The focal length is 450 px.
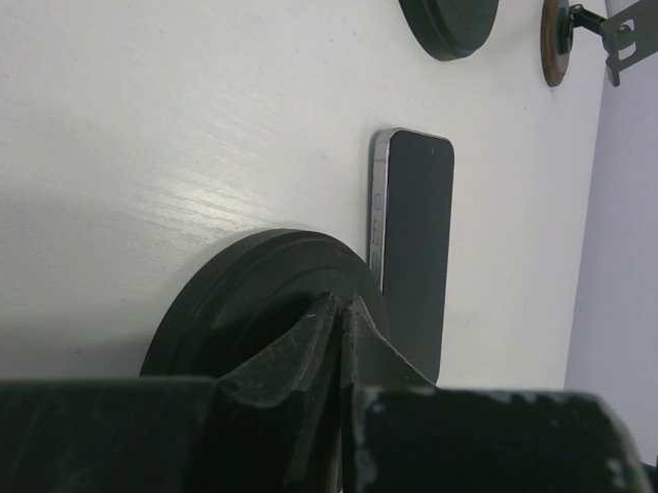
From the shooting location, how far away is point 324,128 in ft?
0.568

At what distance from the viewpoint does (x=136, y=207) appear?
0.120m

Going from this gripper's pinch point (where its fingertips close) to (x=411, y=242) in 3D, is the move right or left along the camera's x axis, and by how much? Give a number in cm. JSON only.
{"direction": "right", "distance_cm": 3.7}

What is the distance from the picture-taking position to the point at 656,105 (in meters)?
0.697

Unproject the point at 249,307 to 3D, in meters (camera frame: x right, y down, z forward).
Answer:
(-0.023, 0.018, 0.133)

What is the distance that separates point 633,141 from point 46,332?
85.1cm

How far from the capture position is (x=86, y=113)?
4.26 inches

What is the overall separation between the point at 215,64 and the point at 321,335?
0.282 feet

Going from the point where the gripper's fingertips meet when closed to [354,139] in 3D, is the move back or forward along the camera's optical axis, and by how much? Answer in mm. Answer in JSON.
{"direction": "forward", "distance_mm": 38}

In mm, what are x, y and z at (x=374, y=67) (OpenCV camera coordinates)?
(20, -78, 193)

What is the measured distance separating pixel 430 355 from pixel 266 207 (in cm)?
14.3

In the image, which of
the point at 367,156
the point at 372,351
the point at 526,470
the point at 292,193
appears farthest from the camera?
the point at 367,156

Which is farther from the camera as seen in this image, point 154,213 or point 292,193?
point 292,193

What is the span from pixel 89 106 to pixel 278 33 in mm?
69

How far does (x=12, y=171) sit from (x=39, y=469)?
0.088 m

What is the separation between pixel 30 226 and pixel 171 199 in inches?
1.36

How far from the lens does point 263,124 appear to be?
5.90 inches

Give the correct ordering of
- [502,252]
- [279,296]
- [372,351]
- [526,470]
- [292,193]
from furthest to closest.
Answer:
[502,252] > [292,193] > [279,296] > [372,351] > [526,470]

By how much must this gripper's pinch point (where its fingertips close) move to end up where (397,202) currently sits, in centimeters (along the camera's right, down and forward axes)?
(2.7, -3.8, 5.6)

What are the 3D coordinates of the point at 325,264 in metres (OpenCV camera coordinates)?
(-0.001, 0.006, 0.159)

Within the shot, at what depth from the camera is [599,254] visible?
27.79 inches

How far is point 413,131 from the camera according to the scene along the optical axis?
0.212 m

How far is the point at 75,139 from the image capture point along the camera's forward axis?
10.7 centimetres

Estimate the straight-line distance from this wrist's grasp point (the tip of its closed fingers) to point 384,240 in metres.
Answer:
0.057

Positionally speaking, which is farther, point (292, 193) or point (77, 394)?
point (292, 193)

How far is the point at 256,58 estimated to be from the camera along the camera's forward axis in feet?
0.474

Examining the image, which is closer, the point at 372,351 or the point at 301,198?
the point at 372,351
